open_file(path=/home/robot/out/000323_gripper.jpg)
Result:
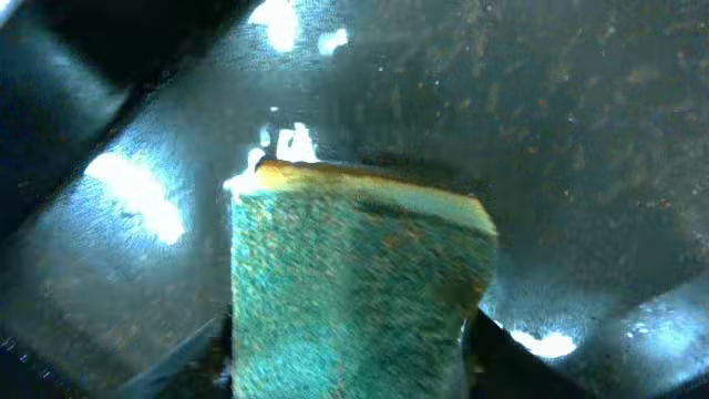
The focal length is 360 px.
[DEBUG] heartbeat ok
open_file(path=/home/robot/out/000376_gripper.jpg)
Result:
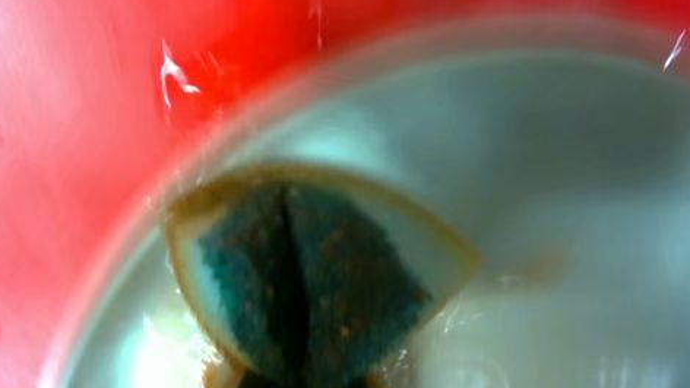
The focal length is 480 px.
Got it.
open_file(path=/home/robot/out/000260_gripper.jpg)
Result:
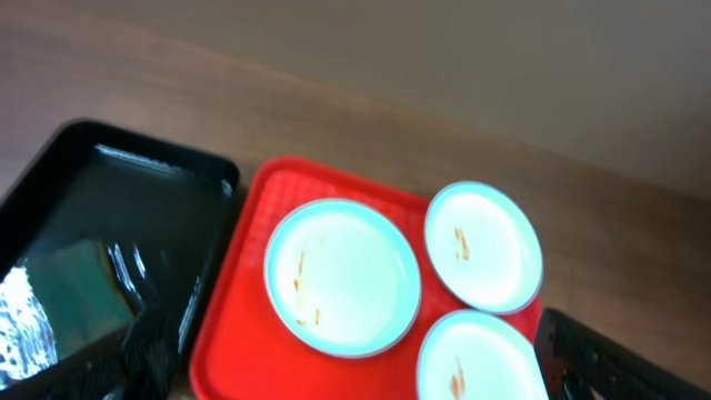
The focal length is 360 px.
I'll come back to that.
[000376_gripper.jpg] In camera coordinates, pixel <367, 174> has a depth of 10.1 cm.
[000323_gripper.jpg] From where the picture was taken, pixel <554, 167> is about 9.7 cm away.
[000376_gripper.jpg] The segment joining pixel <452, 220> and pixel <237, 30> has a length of 6.1 cm.
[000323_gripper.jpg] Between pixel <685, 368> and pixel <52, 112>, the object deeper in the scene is pixel <685, 368>.
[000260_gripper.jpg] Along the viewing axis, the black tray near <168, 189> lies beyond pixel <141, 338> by 33.0 cm.
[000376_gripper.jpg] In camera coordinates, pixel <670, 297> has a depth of 12.8 cm.
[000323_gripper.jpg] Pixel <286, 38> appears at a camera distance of 8.8 cm.
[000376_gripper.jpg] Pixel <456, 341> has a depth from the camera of 11.7 cm.
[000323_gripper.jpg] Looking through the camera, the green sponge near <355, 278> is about 7.7 cm away.
